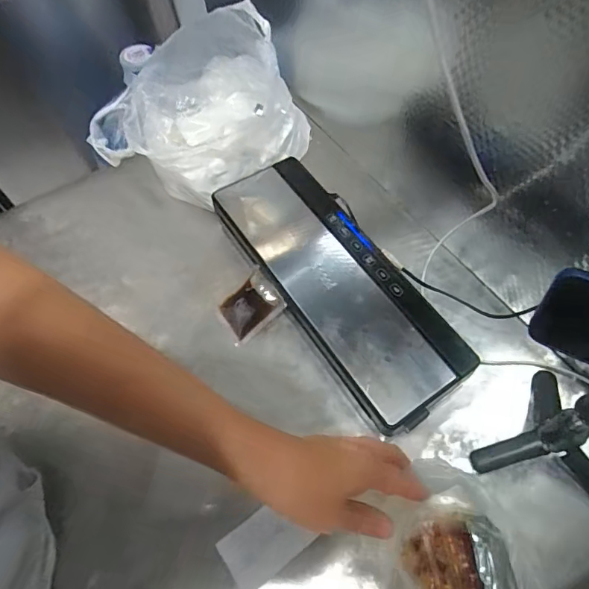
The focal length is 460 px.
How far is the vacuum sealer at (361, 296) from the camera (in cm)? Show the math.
Edge pixels: (234, 182), (435, 405)
True size ≈ 36.7 cm
Apparent size = √((435 − 234)² + (405 − 182)²) = 300 px
Depth = focal length × true size ÷ apparent size = 460 × 36.7 ÷ 300 = 56.3 cm
